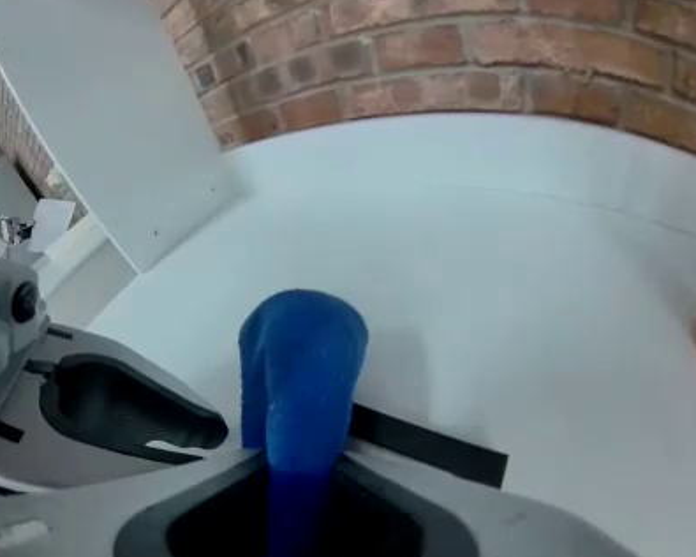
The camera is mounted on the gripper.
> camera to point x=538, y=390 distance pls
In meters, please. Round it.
Its depth is about 0.13 m.
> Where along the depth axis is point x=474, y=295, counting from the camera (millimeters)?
Maybe 183 mm.
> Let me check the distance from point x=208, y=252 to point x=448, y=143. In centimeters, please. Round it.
Looks like 31 cm.
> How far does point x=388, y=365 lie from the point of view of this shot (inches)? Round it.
About 6 in from the camera.
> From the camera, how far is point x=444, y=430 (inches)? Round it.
5 in, roughly.
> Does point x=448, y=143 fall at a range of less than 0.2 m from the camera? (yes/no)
no
